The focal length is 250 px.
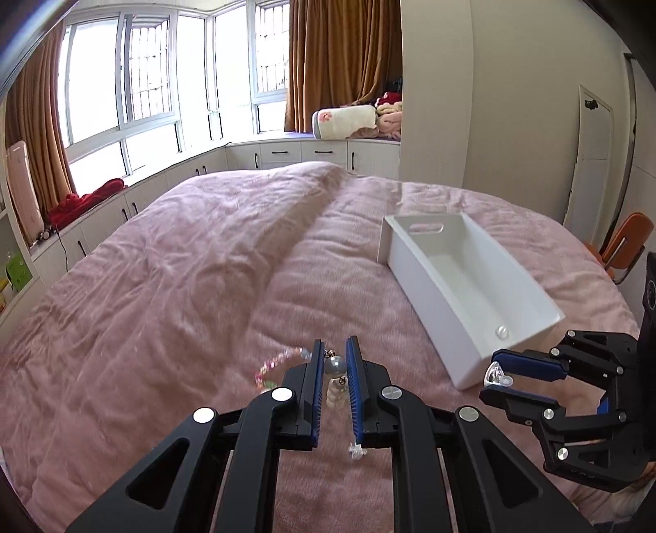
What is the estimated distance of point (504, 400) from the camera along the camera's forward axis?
116 mm

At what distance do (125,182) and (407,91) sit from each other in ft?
6.161

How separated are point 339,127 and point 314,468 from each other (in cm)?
179.4

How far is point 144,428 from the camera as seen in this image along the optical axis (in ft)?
0.643

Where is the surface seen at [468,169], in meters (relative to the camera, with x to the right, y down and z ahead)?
(0.789, -0.650, 1.191)

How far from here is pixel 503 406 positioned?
0.385ft

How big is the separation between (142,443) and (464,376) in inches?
15.39

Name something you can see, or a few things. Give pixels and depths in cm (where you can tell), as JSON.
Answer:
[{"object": "pearl earring", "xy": [334, 383], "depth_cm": 12.2}, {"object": "orange chair", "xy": [625, 242]}, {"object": "white bin", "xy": [529, 282], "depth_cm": 29.6}, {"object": "pink blanket", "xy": [184, 267], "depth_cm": 46.0}]

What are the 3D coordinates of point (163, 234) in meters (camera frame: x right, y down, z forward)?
(-0.498, -0.144, 0.620)

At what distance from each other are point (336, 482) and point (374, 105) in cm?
202.7

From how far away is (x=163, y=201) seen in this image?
85.6cm

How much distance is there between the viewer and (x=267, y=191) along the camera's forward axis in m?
0.677

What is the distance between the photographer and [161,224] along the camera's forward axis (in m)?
0.682

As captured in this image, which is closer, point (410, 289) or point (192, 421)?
point (192, 421)

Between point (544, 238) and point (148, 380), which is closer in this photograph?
point (148, 380)

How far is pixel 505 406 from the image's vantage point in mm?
115

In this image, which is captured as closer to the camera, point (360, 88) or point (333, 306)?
point (333, 306)

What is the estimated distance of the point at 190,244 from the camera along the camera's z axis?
549mm
